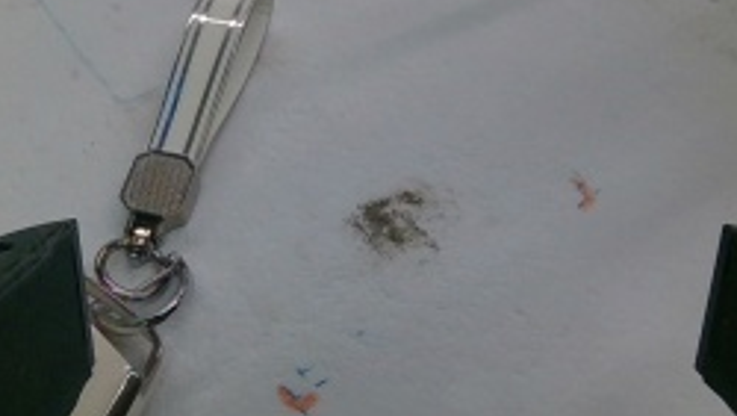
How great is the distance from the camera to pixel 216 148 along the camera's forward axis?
0.596 feet

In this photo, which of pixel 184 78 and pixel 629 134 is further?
pixel 629 134

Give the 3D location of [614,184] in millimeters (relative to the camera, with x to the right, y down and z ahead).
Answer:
(71, -7, 189)

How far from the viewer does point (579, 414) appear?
148 millimetres

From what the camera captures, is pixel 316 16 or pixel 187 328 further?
pixel 316 16

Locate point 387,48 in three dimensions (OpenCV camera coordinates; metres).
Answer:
(0.006, -0.053, 0.214)

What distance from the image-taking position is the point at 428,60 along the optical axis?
0.212 meters

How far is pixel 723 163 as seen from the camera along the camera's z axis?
0.651ft

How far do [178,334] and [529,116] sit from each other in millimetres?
123

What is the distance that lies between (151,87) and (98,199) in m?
0.044

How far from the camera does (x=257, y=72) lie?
20.2 centimetres

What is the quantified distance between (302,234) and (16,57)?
0.366 feet

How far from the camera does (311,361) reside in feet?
0.484

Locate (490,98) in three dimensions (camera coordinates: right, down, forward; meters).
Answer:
(0.038, -0.034, 0.205)

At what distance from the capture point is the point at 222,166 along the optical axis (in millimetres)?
178

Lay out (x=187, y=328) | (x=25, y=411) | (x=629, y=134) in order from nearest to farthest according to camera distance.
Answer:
1. (x=25, y=411)
2. (x=187, y=328)
3. (x=629, y=134)

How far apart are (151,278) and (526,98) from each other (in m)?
0.127

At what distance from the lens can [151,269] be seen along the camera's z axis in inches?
6.10

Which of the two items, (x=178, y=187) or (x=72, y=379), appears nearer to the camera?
(x=72, y=379)

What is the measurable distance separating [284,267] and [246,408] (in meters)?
0.037

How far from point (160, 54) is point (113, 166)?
0.155ft

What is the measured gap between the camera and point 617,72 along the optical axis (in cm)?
21.8

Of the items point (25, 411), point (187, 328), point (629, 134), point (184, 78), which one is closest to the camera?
point (25, 411)
